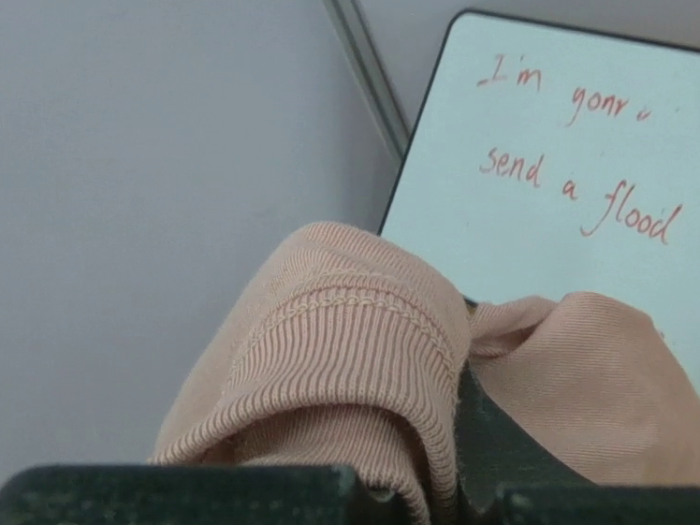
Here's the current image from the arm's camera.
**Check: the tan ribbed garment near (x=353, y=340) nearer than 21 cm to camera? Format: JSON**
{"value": true}

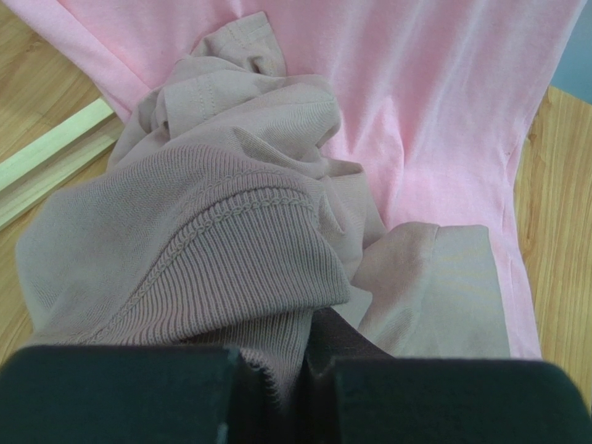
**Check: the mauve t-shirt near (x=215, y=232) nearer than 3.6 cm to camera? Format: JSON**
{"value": false}

